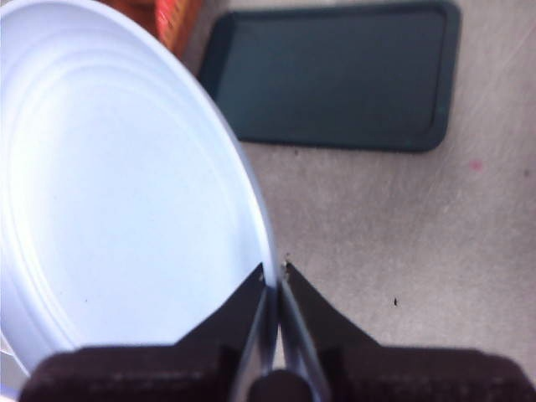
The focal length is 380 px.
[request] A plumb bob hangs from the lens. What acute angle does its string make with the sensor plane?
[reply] about 65°
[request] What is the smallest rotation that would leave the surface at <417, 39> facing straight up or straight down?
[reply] about 1°
